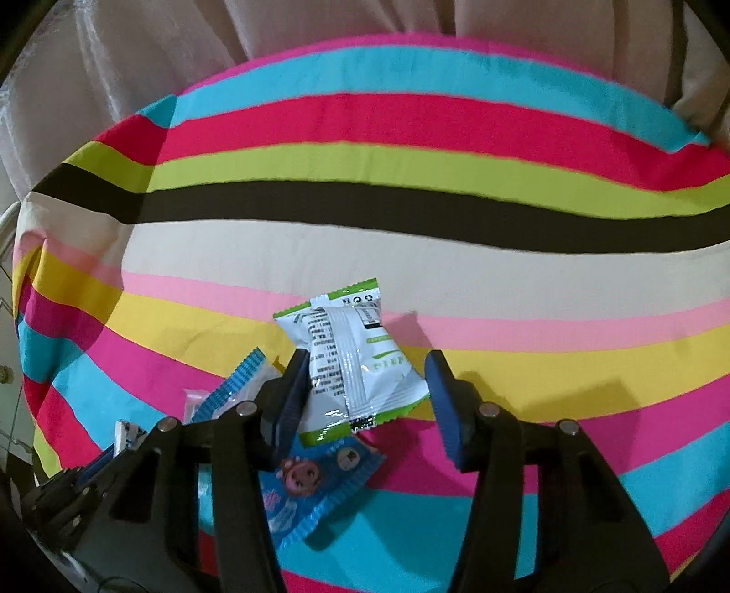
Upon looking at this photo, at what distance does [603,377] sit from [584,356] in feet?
0.069

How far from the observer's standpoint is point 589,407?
4.71 inches

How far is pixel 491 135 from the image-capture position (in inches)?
8.38

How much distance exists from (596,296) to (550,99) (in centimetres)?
20.1

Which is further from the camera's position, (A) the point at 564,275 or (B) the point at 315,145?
(B) the point at 315,145

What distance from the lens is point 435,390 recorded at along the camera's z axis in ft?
0.324

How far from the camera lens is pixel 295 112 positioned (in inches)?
9.72

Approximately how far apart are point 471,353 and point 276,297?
0.135m

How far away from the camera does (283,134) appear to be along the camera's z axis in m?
0.245

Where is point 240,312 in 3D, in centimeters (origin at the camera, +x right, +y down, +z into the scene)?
(-9.3, 2.0, 18.8)

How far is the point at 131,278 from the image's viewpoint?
0.752ft

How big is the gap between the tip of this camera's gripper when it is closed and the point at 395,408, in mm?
31

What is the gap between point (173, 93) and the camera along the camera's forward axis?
0.290 m

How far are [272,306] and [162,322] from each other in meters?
0.109

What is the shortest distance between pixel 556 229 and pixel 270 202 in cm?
24.4

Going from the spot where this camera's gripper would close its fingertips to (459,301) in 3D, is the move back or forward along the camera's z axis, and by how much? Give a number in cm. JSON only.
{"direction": "forward", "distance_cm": 5.0}

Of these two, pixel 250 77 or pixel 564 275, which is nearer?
pixel 564 275

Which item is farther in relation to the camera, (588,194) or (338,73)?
(338,73)

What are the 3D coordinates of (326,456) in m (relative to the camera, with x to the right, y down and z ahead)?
(-0.020, 0.080, 0.112)

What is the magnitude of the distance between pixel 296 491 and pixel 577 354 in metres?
0.179

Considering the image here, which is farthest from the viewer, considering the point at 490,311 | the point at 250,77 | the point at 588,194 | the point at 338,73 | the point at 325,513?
the point at 250,77

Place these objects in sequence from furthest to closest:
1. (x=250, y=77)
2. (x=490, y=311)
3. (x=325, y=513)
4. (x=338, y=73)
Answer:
(x=250, y=77) > (x=338, y=73) > (x=490, y=311) > (x=325, y=513)

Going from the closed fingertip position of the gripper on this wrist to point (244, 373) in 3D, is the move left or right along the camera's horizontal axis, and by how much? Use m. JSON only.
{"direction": "left", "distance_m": 0.074}

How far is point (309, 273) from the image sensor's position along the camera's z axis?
19.9 centimetres

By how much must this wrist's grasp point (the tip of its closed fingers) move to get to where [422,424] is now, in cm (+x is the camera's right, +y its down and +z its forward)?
(2.7, 3.8, 0.6)

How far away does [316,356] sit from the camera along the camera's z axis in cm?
10.7

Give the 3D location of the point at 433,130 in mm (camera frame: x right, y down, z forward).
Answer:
(58, -139, 223)
